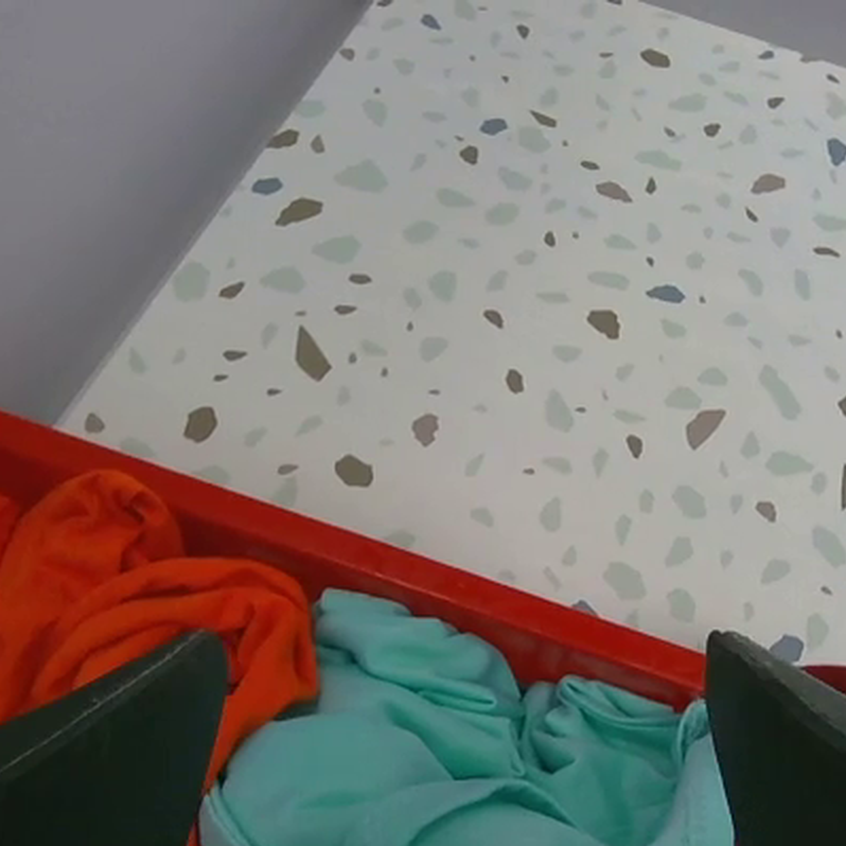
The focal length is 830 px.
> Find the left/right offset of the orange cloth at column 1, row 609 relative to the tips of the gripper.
15.4 centimeters to the left.
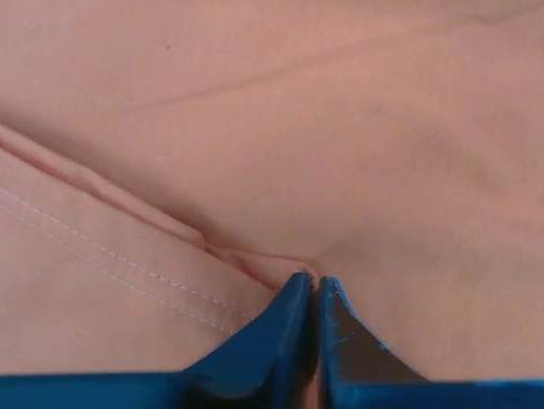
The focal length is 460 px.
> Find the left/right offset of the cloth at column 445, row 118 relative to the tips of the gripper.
4.5 centimeters to the right.
